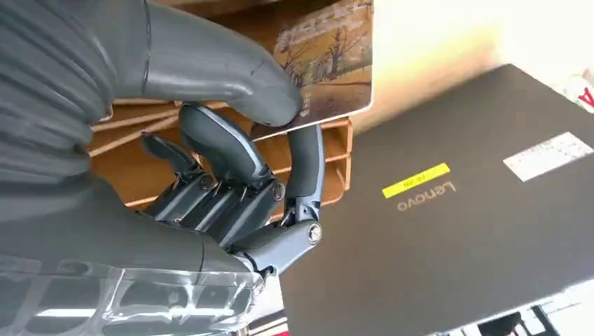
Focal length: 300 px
What distance is the laptop at pixel (x=447, y=224) from the camera at in mm? Digits only.
=> 281
From where this photo was taken, how far away is the spot at pixel (x=452, y=233) in mm? Digits only.
=> 275
Please report the distance between the lens and the spot at pixel (x=452, y=204). (in mm) Digits only.
=> 290
What's the range from the camera to the spot at pixel (x=384, y=136) in mm? Digits only.
=> 369
please estimate depth for the spot at pixel (x=387, y=208)
(in mm) Digits only.
=> 314
How far into the scene is the spot at pixel (x=525, y=281), counting from the camera in mm? Digits only.
=> 232
From this vantage point, how far off is the spot at pixel (x=492, y=19) in mm? Digits only.
=> 296
